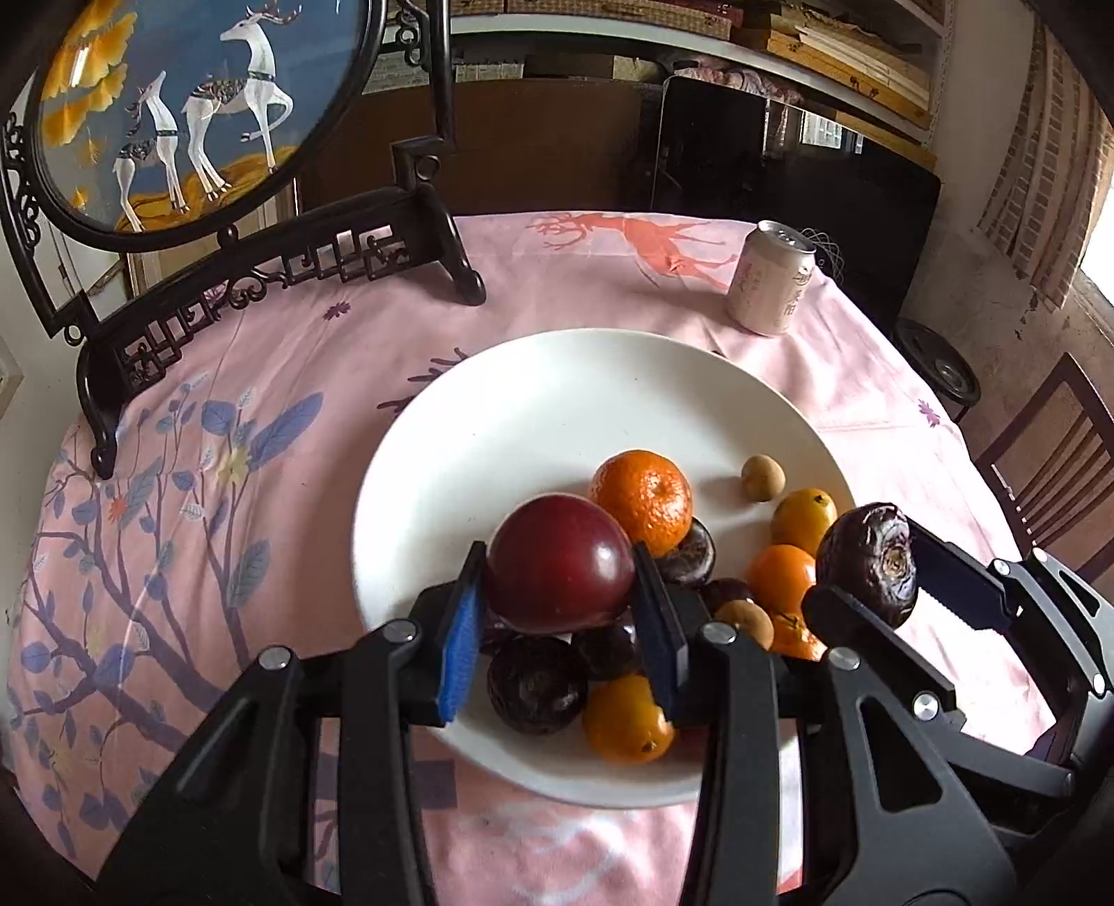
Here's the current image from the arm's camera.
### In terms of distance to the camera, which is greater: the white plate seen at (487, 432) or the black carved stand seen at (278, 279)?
The black carved stand

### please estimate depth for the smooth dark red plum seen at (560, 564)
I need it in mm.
About 97 millimeters

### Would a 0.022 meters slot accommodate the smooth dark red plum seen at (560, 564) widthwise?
No

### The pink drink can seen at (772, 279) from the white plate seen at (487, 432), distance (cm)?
About 25.3 centimeters

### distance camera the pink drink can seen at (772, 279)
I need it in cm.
About 29.5 centimeters

